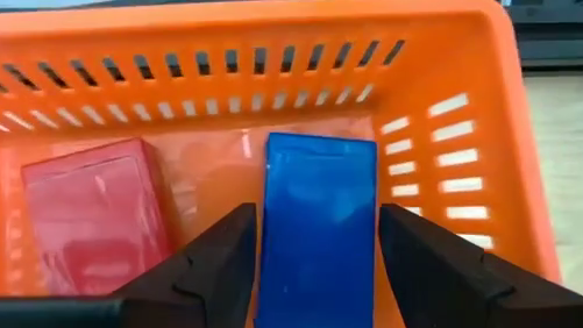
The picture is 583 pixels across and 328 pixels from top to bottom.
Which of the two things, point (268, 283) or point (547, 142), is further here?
point (547, 142)

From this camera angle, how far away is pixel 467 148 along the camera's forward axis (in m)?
0.095

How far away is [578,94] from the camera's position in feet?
0.493

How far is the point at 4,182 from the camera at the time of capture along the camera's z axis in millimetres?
117

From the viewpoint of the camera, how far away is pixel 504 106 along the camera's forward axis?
8.2cm

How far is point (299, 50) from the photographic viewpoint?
90 mm

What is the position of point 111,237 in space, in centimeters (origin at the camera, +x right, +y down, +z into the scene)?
(-5.3, 2.2, 11.0)

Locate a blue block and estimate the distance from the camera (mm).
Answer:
[317, 233], 101 mm

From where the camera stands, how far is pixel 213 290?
2.55 inches

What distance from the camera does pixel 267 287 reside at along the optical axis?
0.100 meters

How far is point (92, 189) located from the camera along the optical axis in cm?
10.9

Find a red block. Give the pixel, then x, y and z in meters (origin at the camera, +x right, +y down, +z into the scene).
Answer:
(93,216), at (-0.058, 0.016, 0.109)

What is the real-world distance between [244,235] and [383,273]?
0.066 m

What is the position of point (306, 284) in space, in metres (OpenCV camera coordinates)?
(0.004, 0.032, 0.100)

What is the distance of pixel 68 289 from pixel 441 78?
11.9cm

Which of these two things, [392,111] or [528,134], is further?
[392,111]

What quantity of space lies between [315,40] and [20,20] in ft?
0.199
